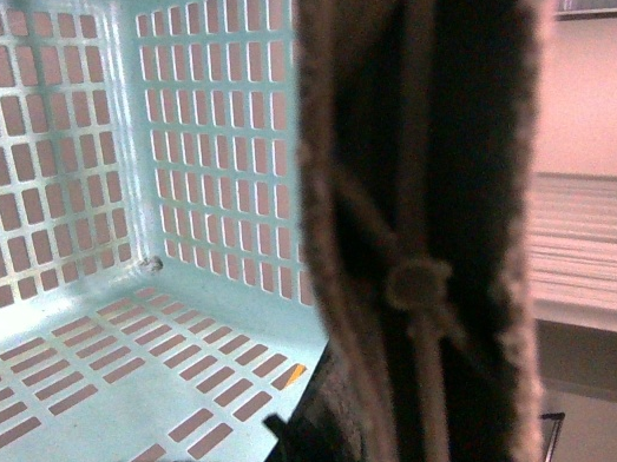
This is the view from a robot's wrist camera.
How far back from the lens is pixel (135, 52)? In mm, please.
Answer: It's 299 mm away.
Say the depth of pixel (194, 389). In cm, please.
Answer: That's 26.5 cm.
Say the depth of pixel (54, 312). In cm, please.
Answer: Close to 31.3 cm.
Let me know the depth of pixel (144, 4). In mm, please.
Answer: Looks like 282 mm.
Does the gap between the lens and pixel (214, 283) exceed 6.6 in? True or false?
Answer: True
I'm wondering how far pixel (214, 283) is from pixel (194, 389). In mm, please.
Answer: I get 83 mm.
